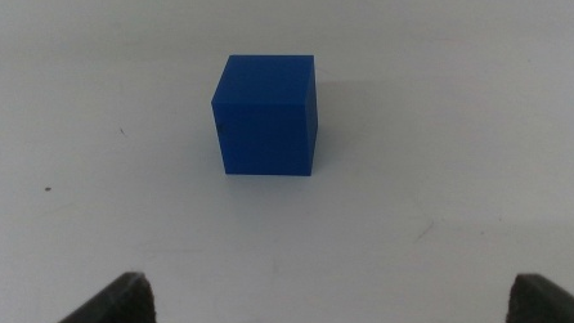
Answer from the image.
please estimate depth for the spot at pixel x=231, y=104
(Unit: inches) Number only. 12.2
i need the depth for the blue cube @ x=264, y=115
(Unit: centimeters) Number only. 31.1
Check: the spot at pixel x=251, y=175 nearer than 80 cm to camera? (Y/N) Y.
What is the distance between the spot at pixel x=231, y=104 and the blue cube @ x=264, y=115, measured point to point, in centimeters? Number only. 1.9
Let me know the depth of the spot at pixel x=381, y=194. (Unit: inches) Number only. 12.5
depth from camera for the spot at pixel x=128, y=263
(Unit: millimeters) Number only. 292
